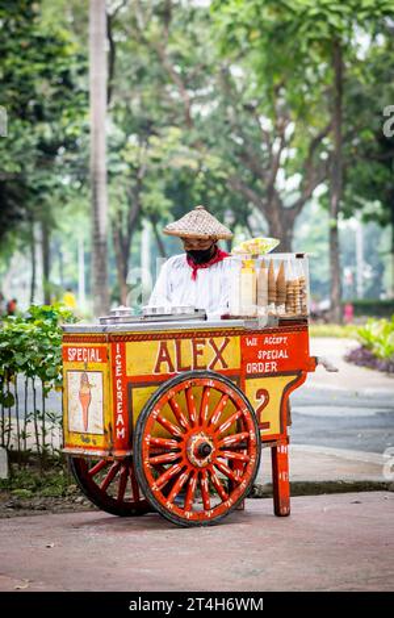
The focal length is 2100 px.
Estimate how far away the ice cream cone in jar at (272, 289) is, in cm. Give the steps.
Opposite edges: (271, 259), (271, 312)
Real size ≈ 32.5 cm
Size in the image = 312 − 259 = 53 px
Distance = focal length × real size / size in the image = 2100 × 32.5 / 53 = 1287.7 cm
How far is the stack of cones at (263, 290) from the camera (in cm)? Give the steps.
Opposite edges: (262, 258), (262, 315)
Real size ≈ 35.5 cm
Size in the image = 315 − 258 = 57 px
Distance = focal length × real size / size in the image = 2100 × 35.5 / 57 = 1307.9 cm
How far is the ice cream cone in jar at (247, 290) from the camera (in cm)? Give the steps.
Opposite edges: (248, 257), (248, 316)
Real size ≈ 36.4 cm
Size in the image = 316 − 257 = 59 px
Distance = focal length × real size / size in the image = 2100 × 36.4 / 59 = 1295.6 cm
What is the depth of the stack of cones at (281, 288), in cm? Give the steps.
Opposite edges: (281, 261), (281, 314)
Real size ≈ 32.8 cm
Size in the image = 314 − 261 = 53 px
Distance = focal length × real size / size in the image = 2100 × 32.8 / 53 = 1299.6 cm
